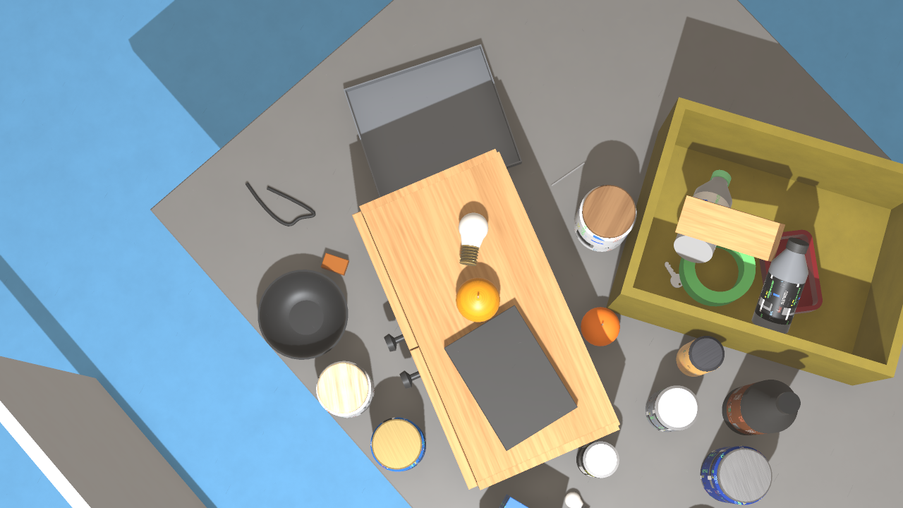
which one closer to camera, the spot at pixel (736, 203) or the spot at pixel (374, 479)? The spot at pixel (736, 203)
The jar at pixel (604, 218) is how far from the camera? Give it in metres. Around 2.17 m
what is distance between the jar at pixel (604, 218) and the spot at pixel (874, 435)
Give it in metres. Around 0.55 m
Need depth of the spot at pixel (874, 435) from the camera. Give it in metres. Around 2.25 m
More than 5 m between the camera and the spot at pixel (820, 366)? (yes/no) No
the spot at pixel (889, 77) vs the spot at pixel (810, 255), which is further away The spot at pixel (889, 77)
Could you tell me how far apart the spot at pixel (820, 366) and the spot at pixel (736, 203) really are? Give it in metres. Around 0.30 m
